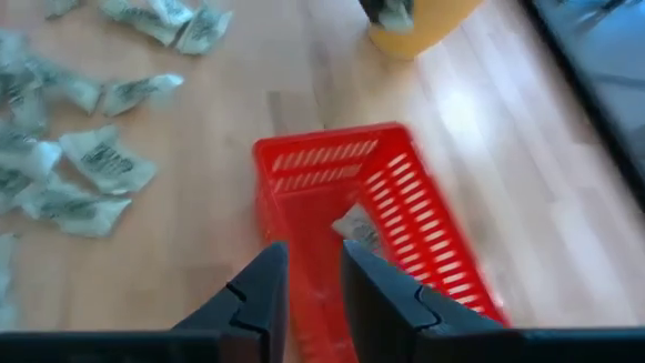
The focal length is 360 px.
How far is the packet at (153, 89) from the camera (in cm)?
23.3
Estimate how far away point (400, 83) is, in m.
0.346
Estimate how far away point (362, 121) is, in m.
0.309
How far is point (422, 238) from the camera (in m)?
0.237
